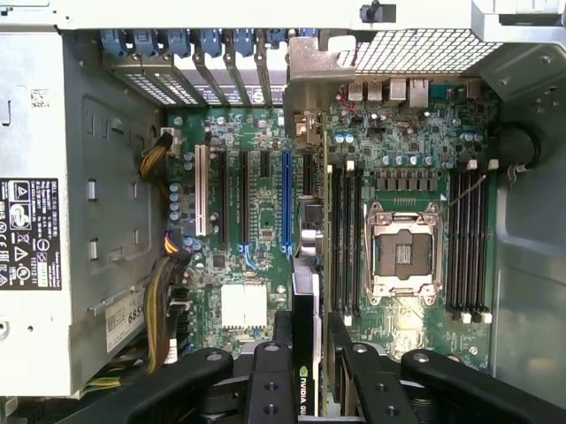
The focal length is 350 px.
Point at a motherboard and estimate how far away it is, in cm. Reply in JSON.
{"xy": [405, 165], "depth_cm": 33.5}
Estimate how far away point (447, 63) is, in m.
0.26
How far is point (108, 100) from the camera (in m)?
0.24
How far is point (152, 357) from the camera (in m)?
0.27
